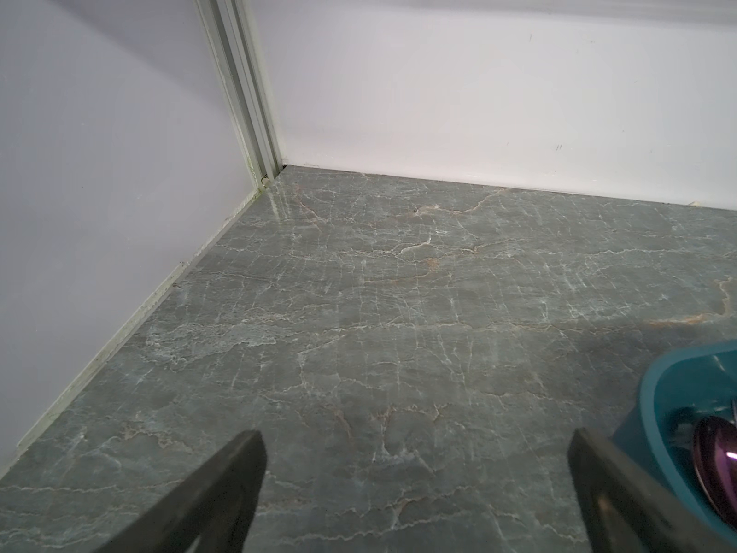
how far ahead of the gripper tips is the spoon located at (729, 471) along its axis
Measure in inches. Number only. 1.6
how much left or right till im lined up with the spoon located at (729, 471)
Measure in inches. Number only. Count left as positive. -6.7
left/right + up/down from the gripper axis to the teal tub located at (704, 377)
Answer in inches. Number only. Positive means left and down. -6.7, 1.7
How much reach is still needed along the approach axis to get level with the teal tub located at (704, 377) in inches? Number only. 2.8
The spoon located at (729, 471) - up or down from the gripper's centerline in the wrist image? down
